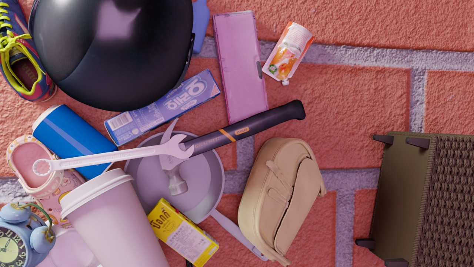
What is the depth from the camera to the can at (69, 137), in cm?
63.2
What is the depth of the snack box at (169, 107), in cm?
67.2
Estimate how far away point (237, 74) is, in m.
0.691
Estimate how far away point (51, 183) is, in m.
0.582
